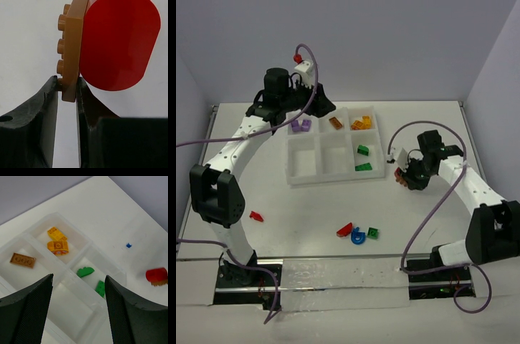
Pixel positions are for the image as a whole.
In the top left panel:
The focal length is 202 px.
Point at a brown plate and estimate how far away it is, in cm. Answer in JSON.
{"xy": [73, 36], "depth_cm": 11.6}
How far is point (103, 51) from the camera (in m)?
0.120
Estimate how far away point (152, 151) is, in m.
0.031
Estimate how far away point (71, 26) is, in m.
0.113
